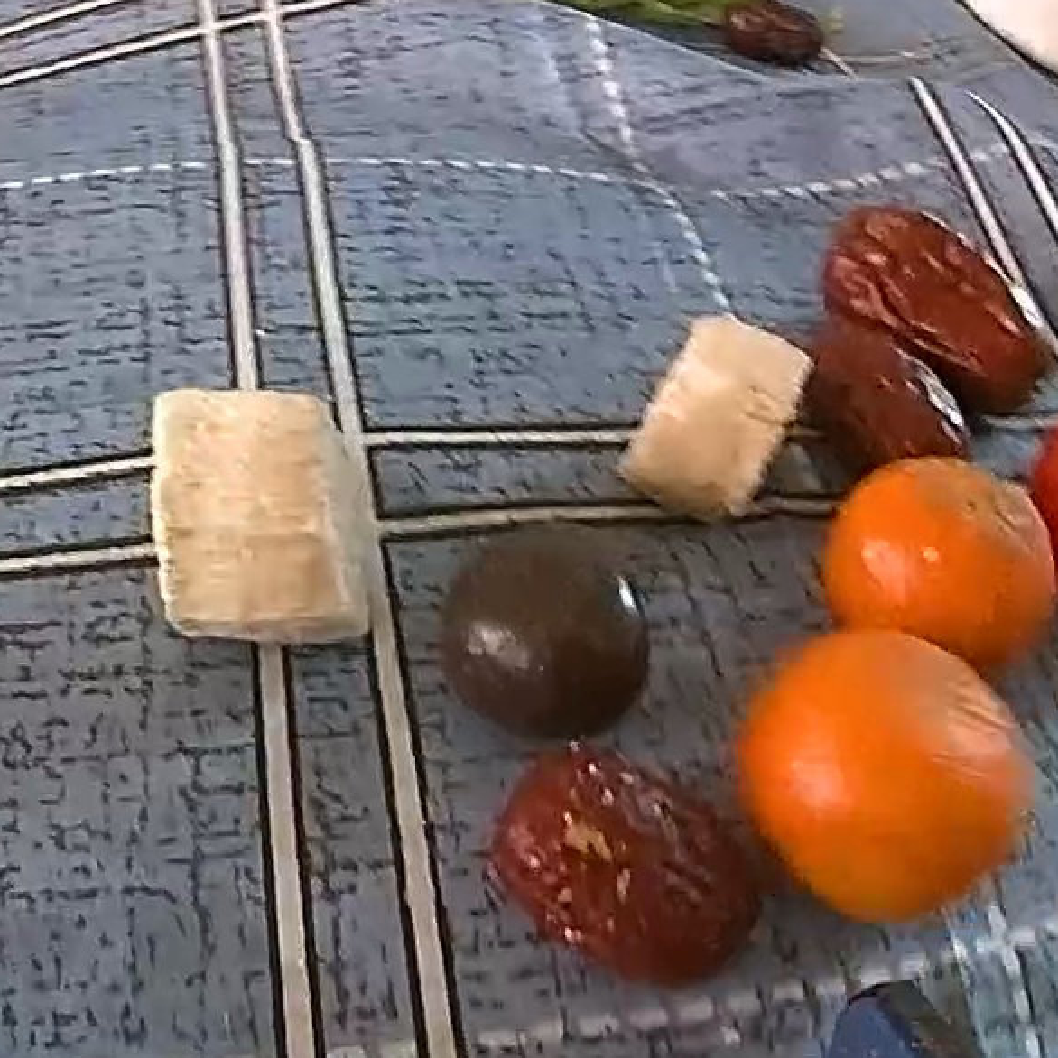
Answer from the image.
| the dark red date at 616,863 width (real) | 2.0cm |
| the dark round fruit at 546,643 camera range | 12.4cm |
